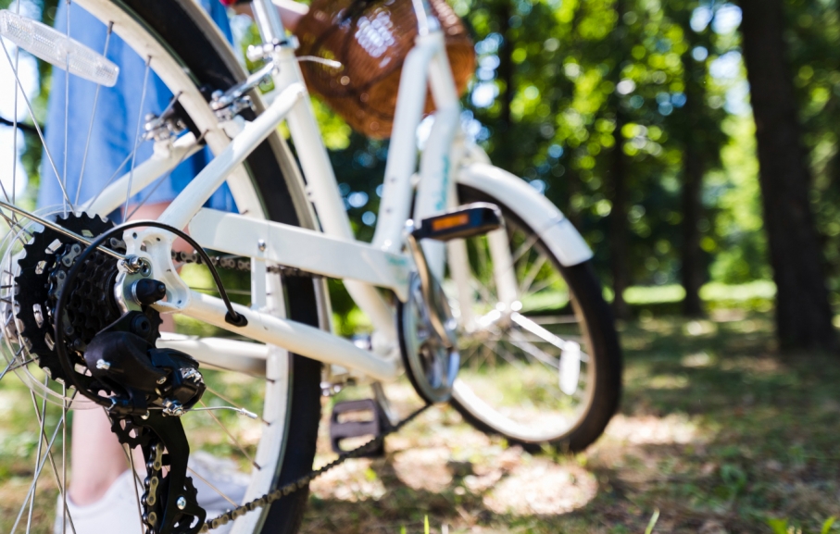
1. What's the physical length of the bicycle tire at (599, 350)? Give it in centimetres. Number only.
53
